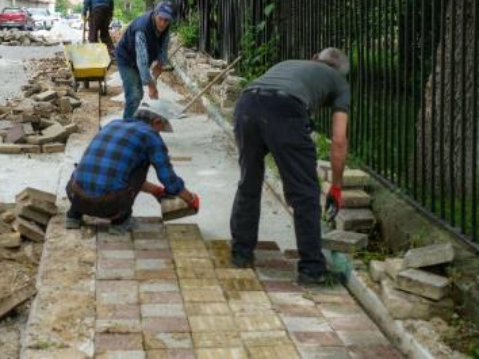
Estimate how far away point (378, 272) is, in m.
5.135
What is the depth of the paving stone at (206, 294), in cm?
507.0
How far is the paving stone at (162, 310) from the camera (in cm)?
481.2
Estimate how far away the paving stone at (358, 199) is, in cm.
625.8
